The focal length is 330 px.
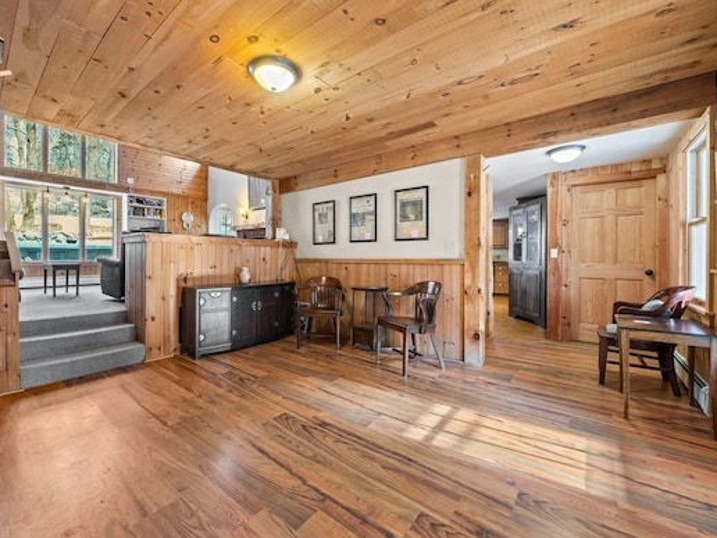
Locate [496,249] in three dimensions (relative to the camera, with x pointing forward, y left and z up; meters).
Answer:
(8.98, -3.69, 0.54)

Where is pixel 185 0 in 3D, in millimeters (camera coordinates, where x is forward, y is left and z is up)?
(1473, 821, 1268)

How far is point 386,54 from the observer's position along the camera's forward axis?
1.96 meters

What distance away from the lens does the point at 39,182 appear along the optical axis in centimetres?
664

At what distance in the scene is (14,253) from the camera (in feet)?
8.26

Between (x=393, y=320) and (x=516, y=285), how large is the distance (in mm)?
3596

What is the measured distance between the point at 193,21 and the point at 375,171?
8.58 feet

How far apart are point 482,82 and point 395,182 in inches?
65.4

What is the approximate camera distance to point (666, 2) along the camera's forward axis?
1.60 m

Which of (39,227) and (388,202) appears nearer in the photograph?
(388,202)

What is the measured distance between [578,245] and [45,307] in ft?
21.3

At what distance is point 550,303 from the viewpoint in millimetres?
4421

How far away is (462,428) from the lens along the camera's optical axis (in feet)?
6.99

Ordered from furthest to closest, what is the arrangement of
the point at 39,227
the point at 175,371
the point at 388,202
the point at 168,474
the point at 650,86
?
the point at 39,227 → the point at 388,202 → the point at 175,371 → the point at 650,86 → the point at 168,474

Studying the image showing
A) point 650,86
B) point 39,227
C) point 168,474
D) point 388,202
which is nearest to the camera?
point 168,474

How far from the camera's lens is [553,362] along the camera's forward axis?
3.49 meters

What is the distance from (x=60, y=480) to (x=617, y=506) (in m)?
2.56

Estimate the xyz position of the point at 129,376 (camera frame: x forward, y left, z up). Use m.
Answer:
(2.86, 2.07, -0.96)

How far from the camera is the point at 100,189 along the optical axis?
24.4 ft

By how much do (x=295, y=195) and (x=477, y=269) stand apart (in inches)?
112

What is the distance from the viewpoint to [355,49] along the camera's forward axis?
1.89 metres

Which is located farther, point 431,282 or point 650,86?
point 431,282

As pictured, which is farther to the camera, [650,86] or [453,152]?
[453,152]
